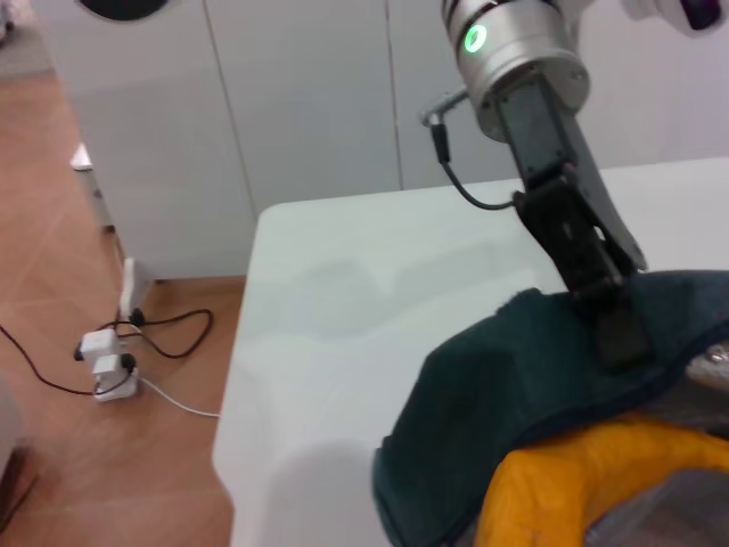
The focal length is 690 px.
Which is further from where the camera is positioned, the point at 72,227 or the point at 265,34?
the point at 72,227

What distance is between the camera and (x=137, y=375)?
5.405 feet

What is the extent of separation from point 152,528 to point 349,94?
99.7cm

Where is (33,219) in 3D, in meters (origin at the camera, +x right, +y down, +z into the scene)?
(-1.148, -0.193, 2.363)

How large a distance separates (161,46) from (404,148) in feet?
1.931

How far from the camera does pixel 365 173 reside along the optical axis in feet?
5.554

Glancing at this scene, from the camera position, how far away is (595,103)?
1.298 meters

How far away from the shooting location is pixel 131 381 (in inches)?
63.85

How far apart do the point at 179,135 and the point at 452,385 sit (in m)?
1.466

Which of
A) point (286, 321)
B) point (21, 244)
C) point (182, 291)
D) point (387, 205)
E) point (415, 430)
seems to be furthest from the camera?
point (21, 244)

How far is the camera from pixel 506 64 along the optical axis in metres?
0.376

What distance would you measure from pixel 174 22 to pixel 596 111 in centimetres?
89.2

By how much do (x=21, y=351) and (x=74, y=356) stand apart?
260 millimetres

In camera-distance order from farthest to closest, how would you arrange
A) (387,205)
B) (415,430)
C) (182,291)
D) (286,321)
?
(182,291), (387,205), (286,321), (415,430)

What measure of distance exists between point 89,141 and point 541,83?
1541 mm

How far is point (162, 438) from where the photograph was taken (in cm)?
151.0

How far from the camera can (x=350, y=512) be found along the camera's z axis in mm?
472

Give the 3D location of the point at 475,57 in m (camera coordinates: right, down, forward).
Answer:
(0.059, -0.125, 0.397)

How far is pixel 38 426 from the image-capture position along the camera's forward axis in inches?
61.59

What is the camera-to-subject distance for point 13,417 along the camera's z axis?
1484 millimetres

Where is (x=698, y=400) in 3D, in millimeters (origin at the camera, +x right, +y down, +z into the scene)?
(146, 56, 312)

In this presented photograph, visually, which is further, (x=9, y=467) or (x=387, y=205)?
(x=9, y=467)

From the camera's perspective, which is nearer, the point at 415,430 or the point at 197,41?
the point at 415,430
